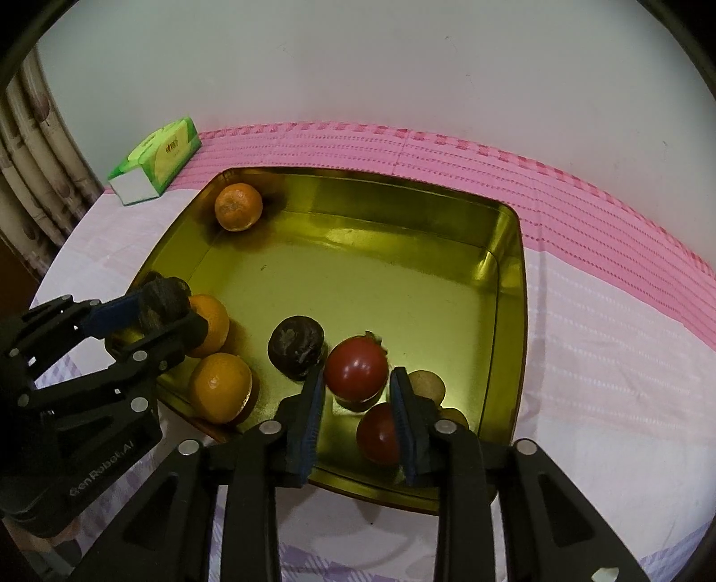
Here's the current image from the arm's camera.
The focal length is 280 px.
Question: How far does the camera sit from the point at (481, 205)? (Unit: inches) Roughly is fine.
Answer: Roughly 6 inches.

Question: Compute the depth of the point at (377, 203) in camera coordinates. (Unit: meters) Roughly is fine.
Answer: That's 0.19 meters.

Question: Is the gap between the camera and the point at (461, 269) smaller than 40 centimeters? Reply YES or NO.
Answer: YES

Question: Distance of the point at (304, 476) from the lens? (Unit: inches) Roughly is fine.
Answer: The depth is 3 inches.

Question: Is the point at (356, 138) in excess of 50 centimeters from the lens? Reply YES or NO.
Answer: NO

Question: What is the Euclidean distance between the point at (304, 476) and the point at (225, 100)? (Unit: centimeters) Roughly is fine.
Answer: My estimate is 49 centimeters.

